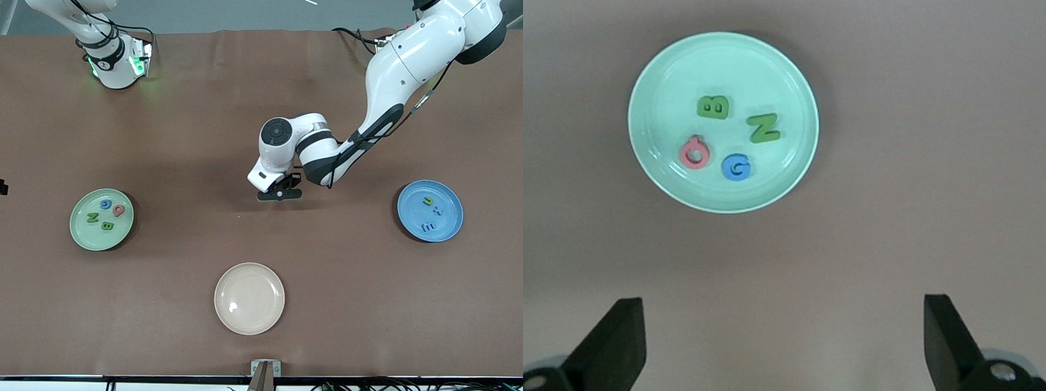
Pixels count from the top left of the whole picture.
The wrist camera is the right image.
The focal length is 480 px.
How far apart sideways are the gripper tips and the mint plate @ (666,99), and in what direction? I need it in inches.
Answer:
5.7in to the left to line up with the mint plate @ (666,99).
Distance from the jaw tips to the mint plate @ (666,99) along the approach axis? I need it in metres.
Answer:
Still 0.355m.
